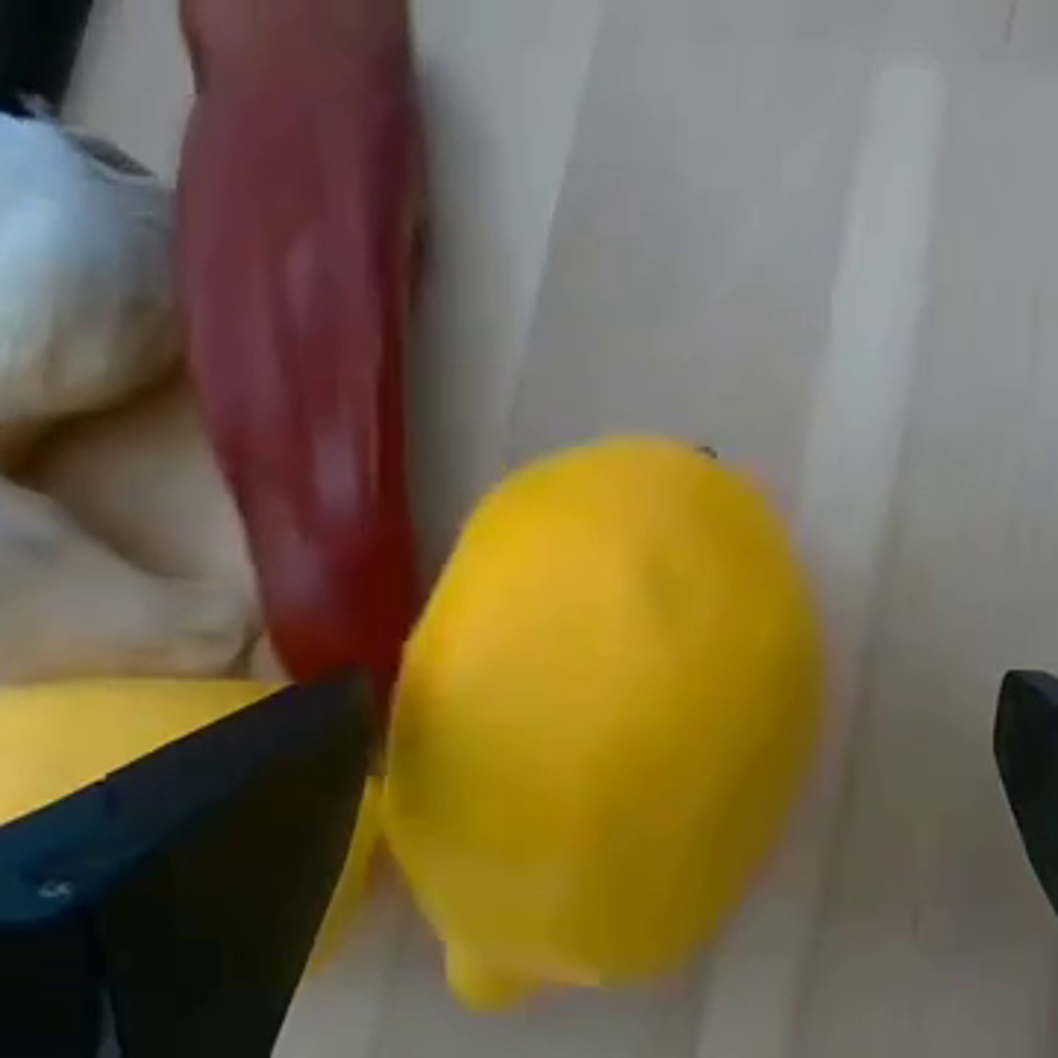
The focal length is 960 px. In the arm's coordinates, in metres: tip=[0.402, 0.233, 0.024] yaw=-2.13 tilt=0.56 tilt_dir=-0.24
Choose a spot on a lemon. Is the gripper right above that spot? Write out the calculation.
Lemon: pixel (601, 706)
Where the gripper would land: (695, 704)
Offset right in the image ≈ -0.008 m
Offset up in the image ≈ 0.000 m
Image right, in the arm's axes = (cos(yaw), sin(yaw)) = (cos(-2.13), sin(-2.13)) = (-0.531, -0.848)
Image up, in the arm's axes = (-sin(yaw), cos(yaw)) = (0.848, -0.531)
Move = offset right · image right + offset up · image up = -0.008 · (-0.531, -0.848) + 0.000 · (0.848, -0.531) = (0.004, 0.007) m
New position = tip + move = (0.402, 0.233) + (0.004, 0.007) = (0.406, 0.240) m
Distance to move = √(0.004² + 0.007²) = 0.008 m
Lined up (within 0.02 m)? 0.008 < 0.02, so yes
